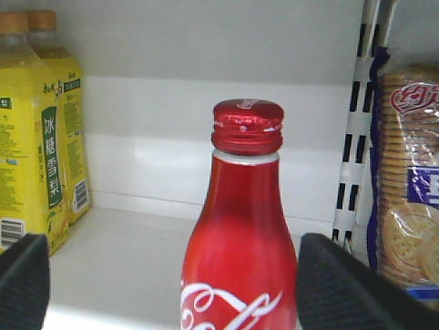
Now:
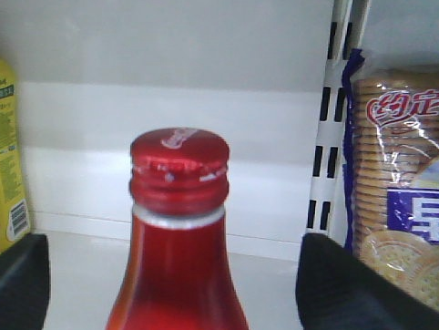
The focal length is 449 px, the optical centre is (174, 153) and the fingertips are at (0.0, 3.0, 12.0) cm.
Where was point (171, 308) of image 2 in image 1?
[241, 222]
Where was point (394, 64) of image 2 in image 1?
[416, 60]
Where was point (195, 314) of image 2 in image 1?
[256, 226]
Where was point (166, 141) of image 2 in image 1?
[240, 105]
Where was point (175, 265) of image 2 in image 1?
[244, 190]
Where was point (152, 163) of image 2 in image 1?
[231, 119]
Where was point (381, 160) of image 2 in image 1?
[403, 143]
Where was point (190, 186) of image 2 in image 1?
[257, 134]
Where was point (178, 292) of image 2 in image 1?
[246, 210]
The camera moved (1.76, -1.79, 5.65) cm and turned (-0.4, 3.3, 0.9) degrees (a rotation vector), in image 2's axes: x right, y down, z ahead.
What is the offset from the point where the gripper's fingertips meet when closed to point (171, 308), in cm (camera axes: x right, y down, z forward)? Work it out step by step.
Same point in image 1: (241, 222)
Lens distortion: small
Corrected for the turn = (241, 222) rotated by (0.4, -3.3, -0.9) degrees = (216, 217)
Parallax in y = 217 - 308 = -91 px
Pixels from centre = 217 - 153 = 64 px
Depth = (focal length * move down - pixels from centre * move ahead) / parallax = (449 * (-1.79) - 64 * 5.65) / (-91) = (-803.71 - 361.6) / (-91) = -1165.31 / (-91) = 12.8 cm
Right of the camera = (x - centre x) * depth / focal length = (171 - 174) * 12.8 / 449 = -0.1 cm
Down from the camera = (y - centre y) * depth / focal length = (308 - 153) * 12.8 / 449 = 4.4 cm
From the fingertips = (right, down, depth) - fingertips = (-0.1, 4.4, 12.8) - (0.0, 3.0, 12.0) = (-0.1, 1.4, 0.8) cm
Between the fingers? maybe
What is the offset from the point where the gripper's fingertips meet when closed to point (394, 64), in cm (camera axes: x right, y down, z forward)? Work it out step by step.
Same point in image 1: (416, 60)
Lens distortion: small, but there's too little parallax to triangulate reliably
Depth by eye ≈ 32.0 cm
Right of the camera ≈ 15.5 cm
Down from the camera ≈ -6.3 cm
From the fingertips = (right, down, depth) - fingertips = (15.5, -6.3, 32.0) - (0.0, 3.0, 12.0) = (15.5, -9.3, 20.0) cm
Between the fingers? no
